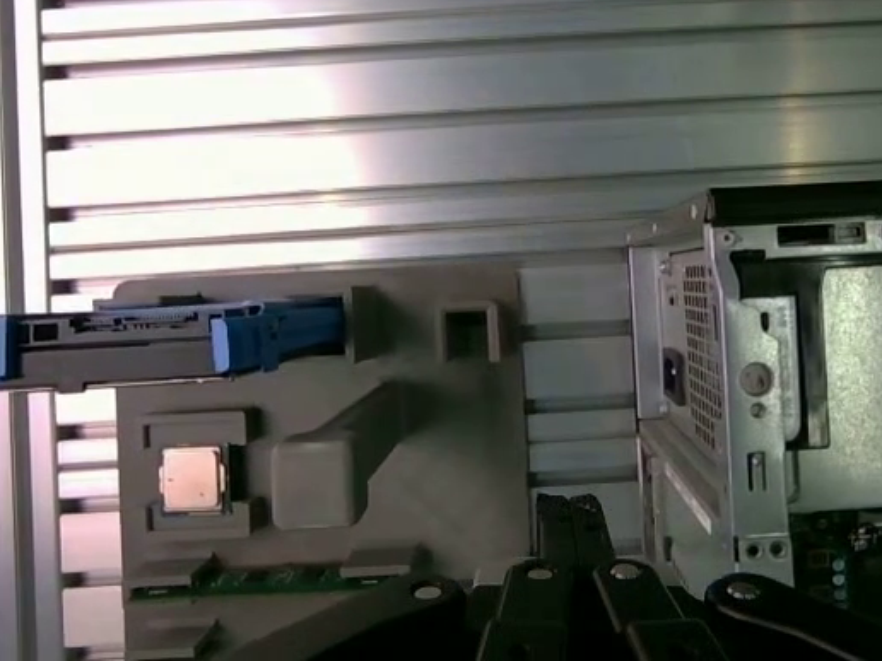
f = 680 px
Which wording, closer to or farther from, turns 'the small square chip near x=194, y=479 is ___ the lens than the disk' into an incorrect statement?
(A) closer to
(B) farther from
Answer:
(A)
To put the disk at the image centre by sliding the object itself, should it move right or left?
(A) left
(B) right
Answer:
(B)
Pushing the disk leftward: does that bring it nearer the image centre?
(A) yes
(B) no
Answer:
(B)
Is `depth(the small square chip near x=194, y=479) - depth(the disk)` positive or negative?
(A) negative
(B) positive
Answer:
(B)
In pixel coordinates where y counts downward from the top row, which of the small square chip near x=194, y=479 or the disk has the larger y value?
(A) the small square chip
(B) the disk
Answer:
(A)
